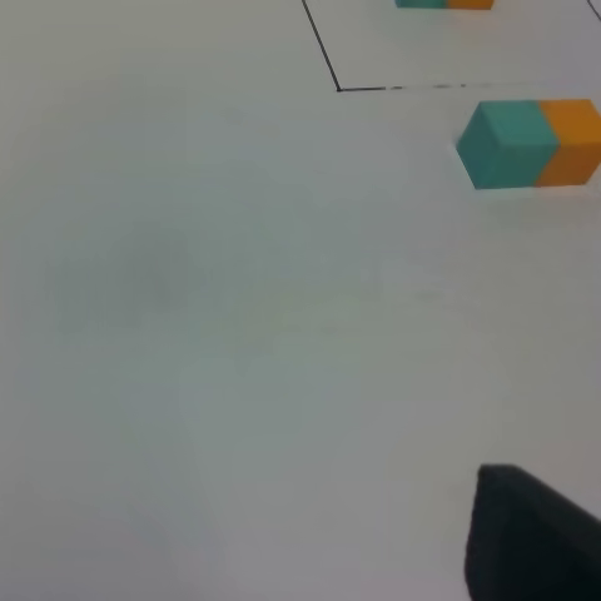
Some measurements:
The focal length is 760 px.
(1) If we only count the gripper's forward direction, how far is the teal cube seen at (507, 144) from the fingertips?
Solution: Estimated 0.366 metres.
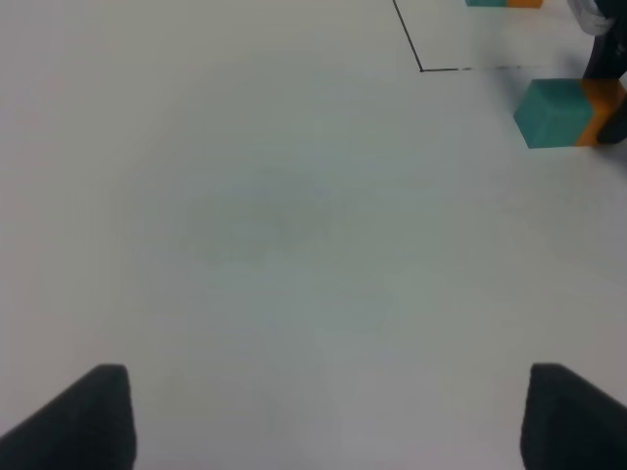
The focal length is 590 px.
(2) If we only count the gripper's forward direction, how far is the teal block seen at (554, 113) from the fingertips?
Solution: Estimated 0.366 metres.
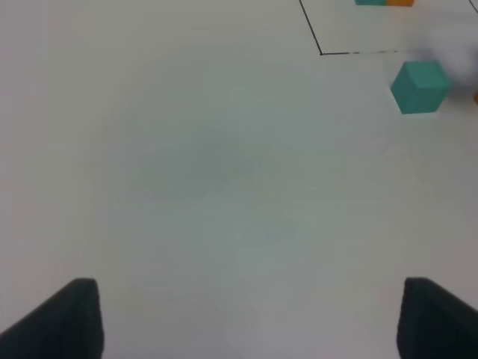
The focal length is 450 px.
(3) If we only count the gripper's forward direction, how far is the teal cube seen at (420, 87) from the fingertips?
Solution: Estimated 0.365 metres.
